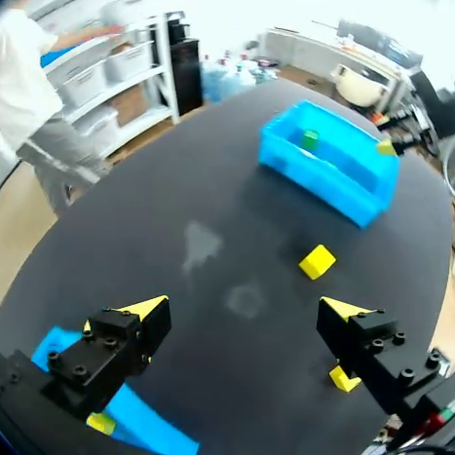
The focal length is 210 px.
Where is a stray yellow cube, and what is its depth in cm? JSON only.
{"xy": [319, 260], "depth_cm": 24.2}
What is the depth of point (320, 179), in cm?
29.3
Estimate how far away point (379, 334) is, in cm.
6.0
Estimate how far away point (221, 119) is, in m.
0.422
